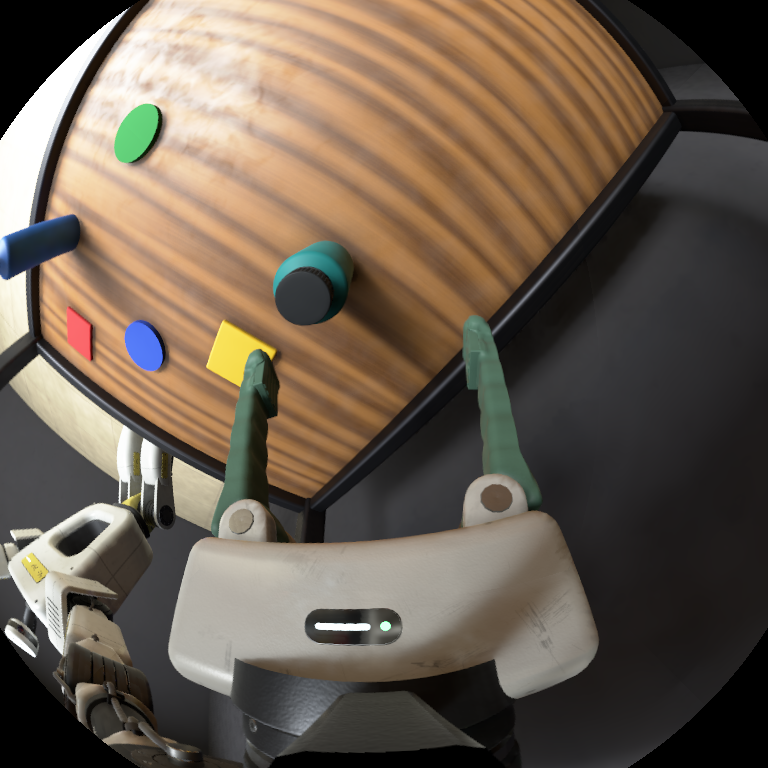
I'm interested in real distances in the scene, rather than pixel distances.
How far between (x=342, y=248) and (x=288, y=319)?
0.403 feet

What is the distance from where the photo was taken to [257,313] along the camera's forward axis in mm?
324

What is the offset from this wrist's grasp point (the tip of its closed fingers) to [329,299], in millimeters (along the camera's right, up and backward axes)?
(-29, 41, -18)

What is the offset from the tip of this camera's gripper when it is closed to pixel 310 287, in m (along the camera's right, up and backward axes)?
(-0.042, 0.049, -0.011)

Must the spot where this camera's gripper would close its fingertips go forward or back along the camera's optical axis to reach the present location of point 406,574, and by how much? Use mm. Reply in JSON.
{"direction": "back", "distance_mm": 129}

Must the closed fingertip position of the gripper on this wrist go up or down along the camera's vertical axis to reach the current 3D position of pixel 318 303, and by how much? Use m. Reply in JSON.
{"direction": "up", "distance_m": 0.039}

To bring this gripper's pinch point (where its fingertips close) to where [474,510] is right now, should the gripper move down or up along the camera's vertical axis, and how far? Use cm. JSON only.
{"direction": "down", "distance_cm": 5.5}

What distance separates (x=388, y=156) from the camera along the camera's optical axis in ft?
0.746

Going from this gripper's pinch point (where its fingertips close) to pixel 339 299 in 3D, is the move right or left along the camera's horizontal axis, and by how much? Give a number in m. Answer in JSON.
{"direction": "left", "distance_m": 0.025}

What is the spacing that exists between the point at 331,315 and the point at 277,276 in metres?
0.058

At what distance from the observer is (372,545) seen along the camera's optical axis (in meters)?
0.054

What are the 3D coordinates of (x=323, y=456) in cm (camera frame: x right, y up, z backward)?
(-11.1, -13.4, -48.5)

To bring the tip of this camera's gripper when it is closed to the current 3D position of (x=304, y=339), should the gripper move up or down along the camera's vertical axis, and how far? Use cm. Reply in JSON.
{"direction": "up", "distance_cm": 3.8}

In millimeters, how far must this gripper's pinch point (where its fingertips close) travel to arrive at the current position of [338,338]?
189

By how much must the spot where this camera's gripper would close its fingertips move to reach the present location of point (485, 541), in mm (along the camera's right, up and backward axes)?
(33, -55, 126)

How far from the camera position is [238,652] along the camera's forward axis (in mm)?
31

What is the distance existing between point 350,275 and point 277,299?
84mm

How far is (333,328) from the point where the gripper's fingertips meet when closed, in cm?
18.6

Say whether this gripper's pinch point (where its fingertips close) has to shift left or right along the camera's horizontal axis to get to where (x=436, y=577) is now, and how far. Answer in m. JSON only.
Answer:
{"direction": "right", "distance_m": 0.022}

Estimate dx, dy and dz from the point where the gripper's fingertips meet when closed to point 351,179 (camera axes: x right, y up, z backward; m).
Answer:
(-0.024, 0.203, -0.066)
